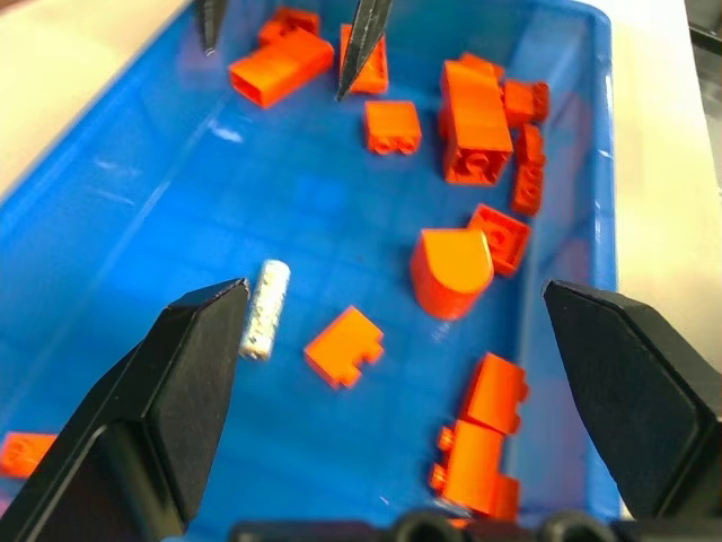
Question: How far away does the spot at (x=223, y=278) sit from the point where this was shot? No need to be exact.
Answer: The spot at (x=223, y=278) sits about 21 cm away.

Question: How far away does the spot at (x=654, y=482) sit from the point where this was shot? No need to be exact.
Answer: The spot at (x=654, y=482) sits about 7 cm away.

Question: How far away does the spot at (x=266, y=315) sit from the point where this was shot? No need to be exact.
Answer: The spot at (x=266, y=315) sits about 19 cm away.

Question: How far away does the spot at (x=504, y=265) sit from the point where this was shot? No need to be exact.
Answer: The spot at (x=504, y=265) sits about 22 cm away.

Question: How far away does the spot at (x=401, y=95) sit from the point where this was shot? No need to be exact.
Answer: The spot at (x=401, y=95) sits about 29 cm away.

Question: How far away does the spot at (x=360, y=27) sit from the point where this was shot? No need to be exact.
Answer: The spot at (x=360, y=27) sits about 23 cm away.

